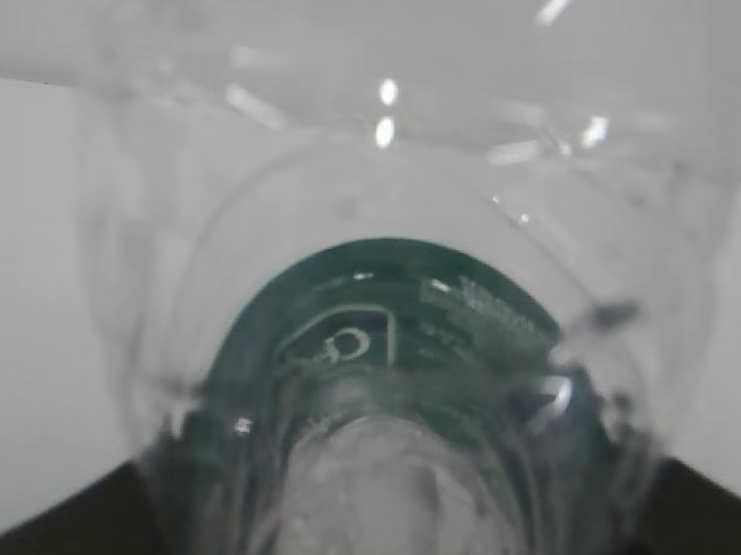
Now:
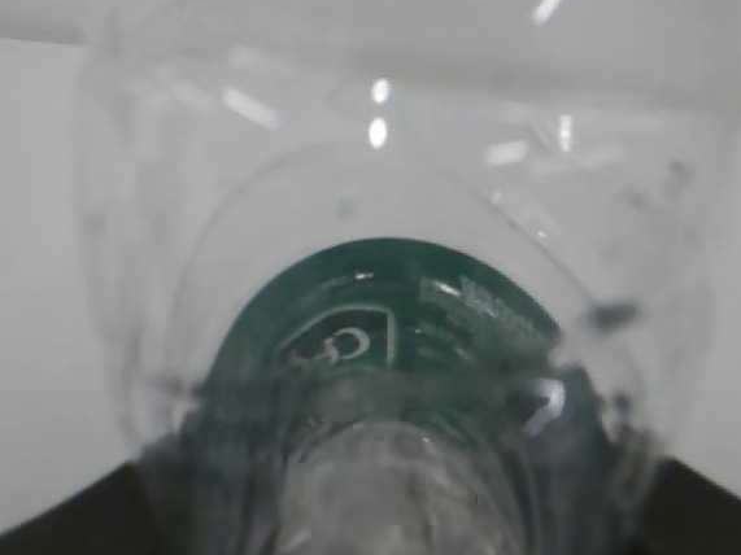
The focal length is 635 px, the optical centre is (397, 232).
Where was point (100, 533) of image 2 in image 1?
on the gripper
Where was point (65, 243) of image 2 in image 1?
[115, 285]
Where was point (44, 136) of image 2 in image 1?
[90, 186]
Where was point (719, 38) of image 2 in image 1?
[673, 119]
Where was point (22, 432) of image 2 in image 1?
[92, 443]
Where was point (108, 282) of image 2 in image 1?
[152, 320]
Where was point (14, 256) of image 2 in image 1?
[74, 295]
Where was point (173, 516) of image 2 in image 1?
on the gripper
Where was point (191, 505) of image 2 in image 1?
on the gripper
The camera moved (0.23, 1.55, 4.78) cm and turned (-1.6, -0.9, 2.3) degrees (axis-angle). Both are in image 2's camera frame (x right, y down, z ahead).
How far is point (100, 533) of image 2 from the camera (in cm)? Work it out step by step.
Same point in image 1: it moves with the camera, so can't triangulate
Depth by eye ≈ 6.3 cm
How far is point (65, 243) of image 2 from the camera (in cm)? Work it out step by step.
Same point in image 1: (115, 285)
Lens distortion: small
With the camera's turn undone = (115, 285) rotated by (1.6, 0.9, -2.3) degrees = (129, 278)
Shift in x = 129 − 65 = 64 px
Pixels from centre = 129 − 397 = -268 px
Depth = (focal length × move right − pixels from centre × move ahead) / shift = (635 × 0.23 − (-268) × 4.78) / 64 = (146.05 − (-1281.04)) / 64 = 1427.09 / 64 = 22.3 cm
